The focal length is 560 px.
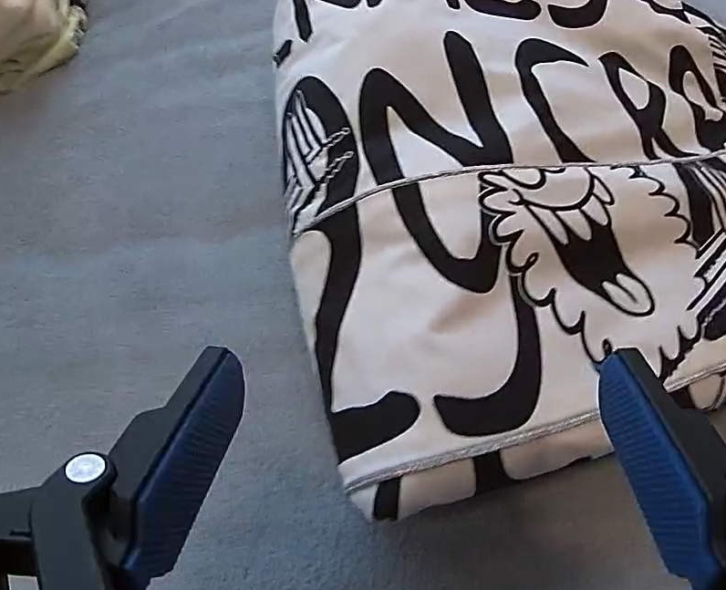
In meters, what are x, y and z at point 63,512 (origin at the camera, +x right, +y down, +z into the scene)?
(-0.044, 0.033, 0.070)

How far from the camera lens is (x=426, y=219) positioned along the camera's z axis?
21.2cm

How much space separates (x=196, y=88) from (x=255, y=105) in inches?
1.77

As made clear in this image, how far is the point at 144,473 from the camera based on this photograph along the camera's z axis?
8.0cm

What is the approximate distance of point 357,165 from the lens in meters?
0.23

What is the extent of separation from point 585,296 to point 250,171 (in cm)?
18.8

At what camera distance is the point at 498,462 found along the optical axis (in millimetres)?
183

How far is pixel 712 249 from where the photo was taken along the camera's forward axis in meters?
0.22

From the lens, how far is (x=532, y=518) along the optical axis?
21.8 cm

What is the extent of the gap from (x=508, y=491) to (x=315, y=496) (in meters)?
0.08

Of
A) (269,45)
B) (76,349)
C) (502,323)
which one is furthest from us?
(269,45)

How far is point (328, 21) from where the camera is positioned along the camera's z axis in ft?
0.87

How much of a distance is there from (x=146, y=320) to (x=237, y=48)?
19.7cm

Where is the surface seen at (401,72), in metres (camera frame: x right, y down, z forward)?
(0.017, -0.103, 0.246)

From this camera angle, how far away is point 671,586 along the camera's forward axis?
0.20 m

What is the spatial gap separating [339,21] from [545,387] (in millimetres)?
203

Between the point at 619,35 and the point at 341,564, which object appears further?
the point at 619,35

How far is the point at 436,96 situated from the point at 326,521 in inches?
7.52

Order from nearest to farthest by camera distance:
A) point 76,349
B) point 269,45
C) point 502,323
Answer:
point 502,323 → point 76,349 → point 269,45

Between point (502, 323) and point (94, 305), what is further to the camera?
point (94, 305)

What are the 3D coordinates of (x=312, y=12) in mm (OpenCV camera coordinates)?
(-30, -150, 273)

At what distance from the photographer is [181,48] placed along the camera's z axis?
346 millimetres

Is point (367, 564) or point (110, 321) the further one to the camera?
point (110, 321)
